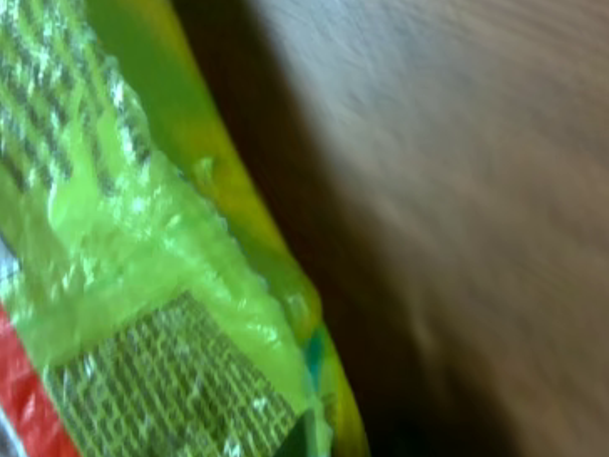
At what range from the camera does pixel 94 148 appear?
9.9cm

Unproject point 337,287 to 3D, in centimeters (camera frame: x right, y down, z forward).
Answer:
(0.6, 1.1, 10.1)

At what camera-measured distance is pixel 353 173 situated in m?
0.10

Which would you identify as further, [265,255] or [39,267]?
[39,267]

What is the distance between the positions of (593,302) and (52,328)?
0.10 m

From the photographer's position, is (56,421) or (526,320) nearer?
(526,320)

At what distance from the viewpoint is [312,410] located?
7.7 centimetres

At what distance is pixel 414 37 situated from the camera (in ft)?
0.31

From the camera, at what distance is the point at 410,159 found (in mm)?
94

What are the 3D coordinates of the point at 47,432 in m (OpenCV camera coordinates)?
(-0.050, 0.040, 0.110)

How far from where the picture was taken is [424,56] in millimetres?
92

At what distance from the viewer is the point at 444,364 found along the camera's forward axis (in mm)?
92

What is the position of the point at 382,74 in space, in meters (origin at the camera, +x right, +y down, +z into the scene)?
(0.014, -0.027, 0.096)

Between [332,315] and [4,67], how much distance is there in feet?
0.26

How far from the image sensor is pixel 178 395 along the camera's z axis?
98 mm

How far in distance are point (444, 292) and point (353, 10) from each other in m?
0.05

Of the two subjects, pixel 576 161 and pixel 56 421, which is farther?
pixel 56 421

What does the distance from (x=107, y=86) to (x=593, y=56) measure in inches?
3.12

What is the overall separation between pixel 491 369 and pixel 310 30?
0.227 ft

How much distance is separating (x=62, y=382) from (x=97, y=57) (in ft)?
0.20

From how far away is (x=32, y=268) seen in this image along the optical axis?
10.9 centimetres
